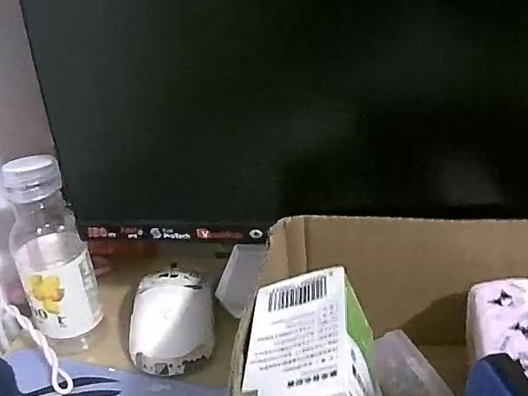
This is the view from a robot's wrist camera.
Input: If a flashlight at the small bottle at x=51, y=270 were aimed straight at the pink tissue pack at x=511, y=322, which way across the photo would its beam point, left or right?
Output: right
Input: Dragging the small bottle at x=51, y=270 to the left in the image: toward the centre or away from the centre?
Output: away from the centre
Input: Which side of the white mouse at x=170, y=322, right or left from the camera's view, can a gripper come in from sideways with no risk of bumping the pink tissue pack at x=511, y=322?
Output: left
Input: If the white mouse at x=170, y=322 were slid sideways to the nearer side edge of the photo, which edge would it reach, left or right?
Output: left
